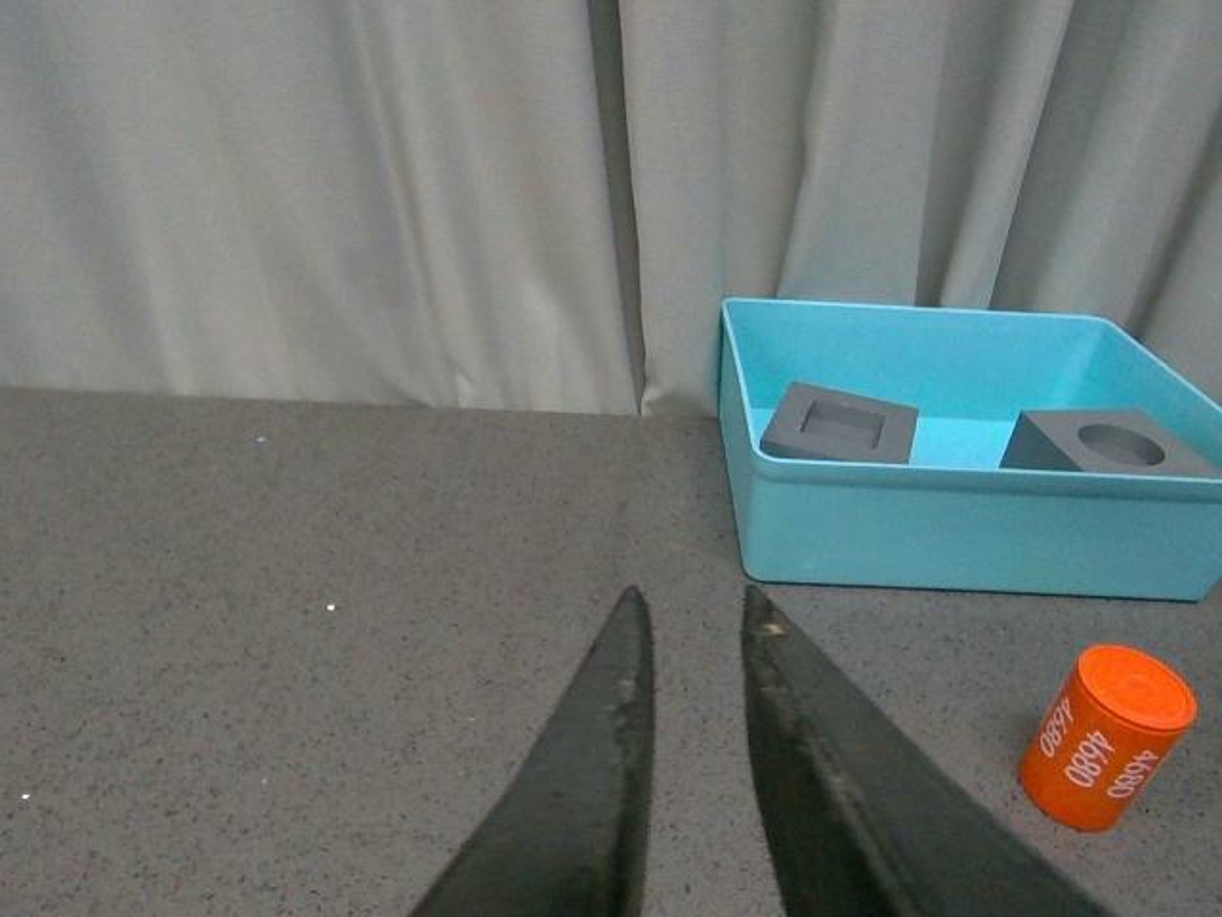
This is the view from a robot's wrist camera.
Which is the closer of the two, the box located at x=948, y=520 or the orange cylinder?
=> The orange cylinder.
What would a ruler say the orange cylinder is, lengthwise? Measure in centimeters. A rough figure will do. Write numbers in words.
=> Nine centimetres.
